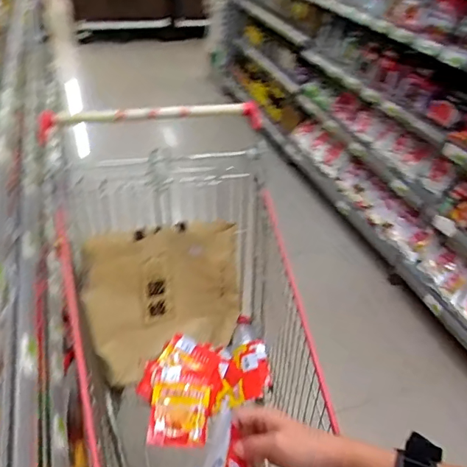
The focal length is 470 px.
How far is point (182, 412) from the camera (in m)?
1.04
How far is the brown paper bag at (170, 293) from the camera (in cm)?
113.3
